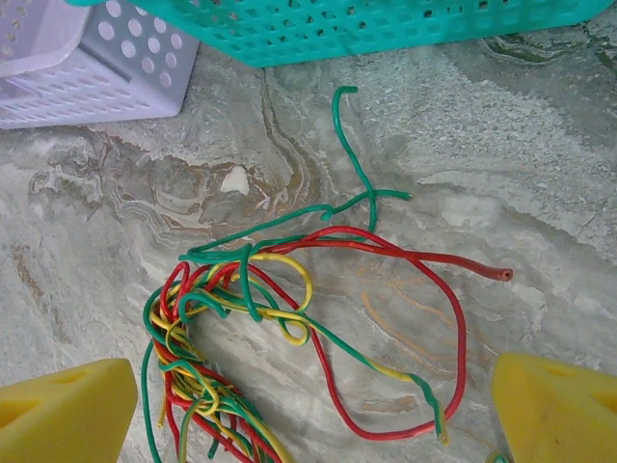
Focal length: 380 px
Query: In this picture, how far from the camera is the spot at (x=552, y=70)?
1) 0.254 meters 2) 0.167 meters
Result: 2)
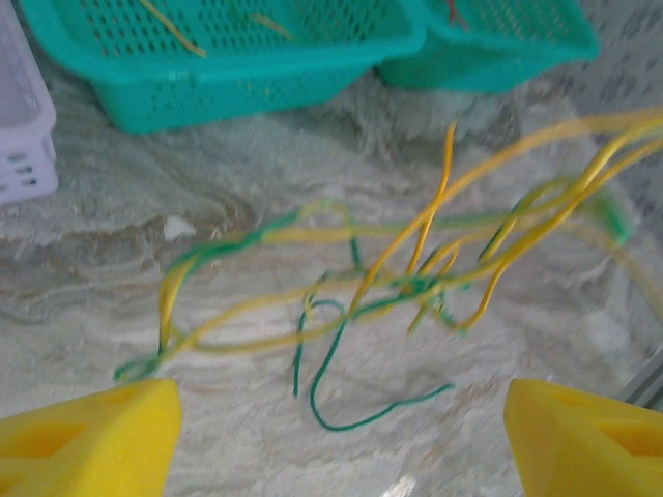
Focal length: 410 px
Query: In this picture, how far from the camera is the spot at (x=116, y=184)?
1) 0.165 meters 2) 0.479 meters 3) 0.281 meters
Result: 3)
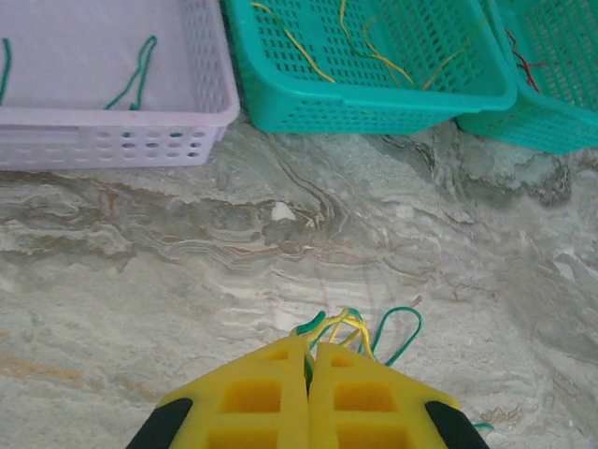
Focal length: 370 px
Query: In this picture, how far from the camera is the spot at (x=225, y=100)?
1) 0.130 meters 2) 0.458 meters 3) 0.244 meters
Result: 3)
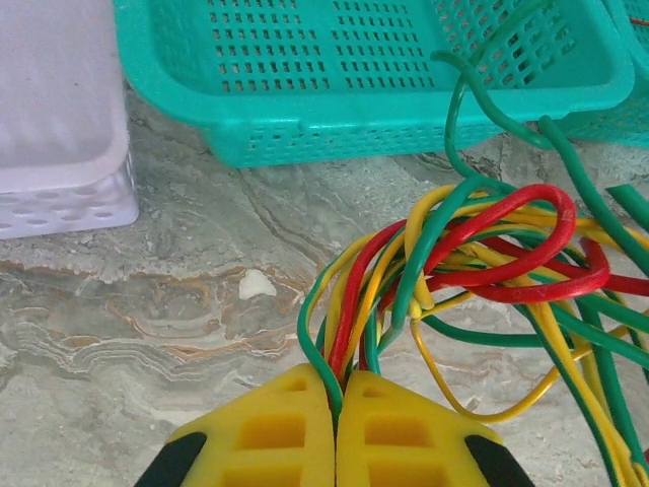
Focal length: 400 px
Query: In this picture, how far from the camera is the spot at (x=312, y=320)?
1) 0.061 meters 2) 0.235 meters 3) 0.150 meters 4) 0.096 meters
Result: 2)
